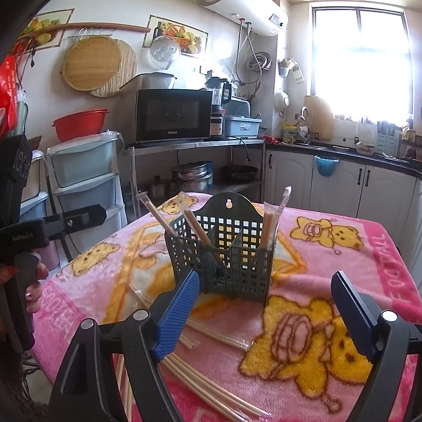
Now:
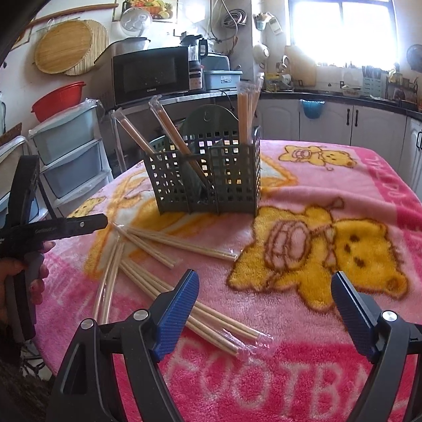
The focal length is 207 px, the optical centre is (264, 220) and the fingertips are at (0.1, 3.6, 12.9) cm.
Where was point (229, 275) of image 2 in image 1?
[240, 362]
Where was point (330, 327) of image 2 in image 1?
[317, 410]
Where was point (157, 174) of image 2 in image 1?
[176, 253]
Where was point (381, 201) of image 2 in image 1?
[380, 294]
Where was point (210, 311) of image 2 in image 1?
[225, 392]
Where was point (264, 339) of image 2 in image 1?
[266, 416]
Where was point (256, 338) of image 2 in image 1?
[260, 415]
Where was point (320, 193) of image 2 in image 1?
[326, 286]
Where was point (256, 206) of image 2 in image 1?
[267, 296]
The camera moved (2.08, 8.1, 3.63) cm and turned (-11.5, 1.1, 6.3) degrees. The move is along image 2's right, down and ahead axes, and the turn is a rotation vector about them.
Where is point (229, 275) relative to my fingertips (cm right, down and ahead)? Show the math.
Match in image 1: (240, 362)
Lens distortion: too large to triangulate
Depth ≈ 21.8 cm
Right of the camera ≈ -3.9 cm
Down from the camera ≈ 6.0 cm
From the fingertips = (right, down, depth) - fingertips = (-3.9, 6.0, 21.8) - (0.1, 3.6, 12.9) = (-4.0, 2.4, 8.9) cm
Between the fingers? no
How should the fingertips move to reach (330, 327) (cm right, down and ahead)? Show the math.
Match in image 1: (317, 410)
Lens distortion: too large to triangulate
Depth ≈ 16.1 cm
Right of the camera ≈ 5.9 cm
Down from the camera ≈ 9.6 cm
From the fingertips = (right, down, depth) - fingertips = (5.9, 9.6, 16.1) - (0.1, 3.6, 12.9) = (5.8, 6.0, 3.2) cm
Between the fingers? no
